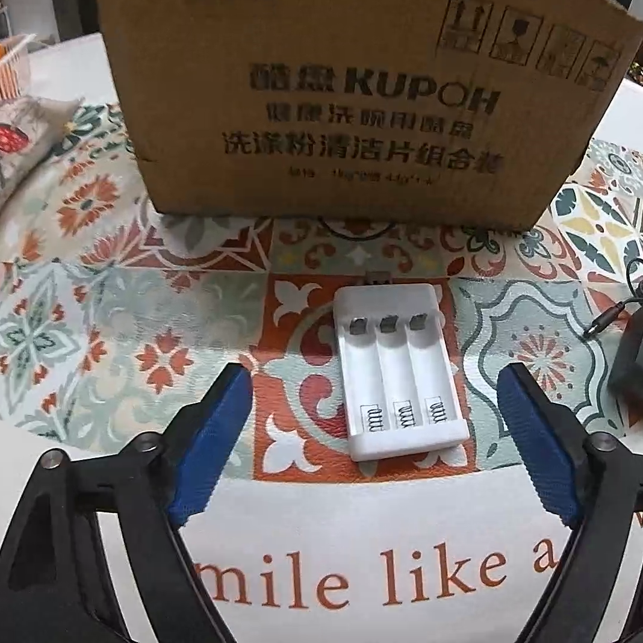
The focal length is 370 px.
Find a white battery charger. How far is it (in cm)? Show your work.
Location: (397, 372)
Endpoints: (342, 375), (449, 362)
Apparent span = sqrt((449 - 342)^2 + (375 - 362)^2) = 108 px
Physical span: about 4.6 cm
Distance from the camera = focal length * physical span / apparent span = 370 * 4.6 / 108 = 15.8 cm
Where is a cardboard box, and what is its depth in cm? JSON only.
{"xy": [340, 70], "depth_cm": 12.7}
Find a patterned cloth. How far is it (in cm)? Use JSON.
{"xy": [96, 312], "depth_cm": 15.0}
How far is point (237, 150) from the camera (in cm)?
15.6
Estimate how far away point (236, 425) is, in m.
0.098
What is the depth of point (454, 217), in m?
0.203
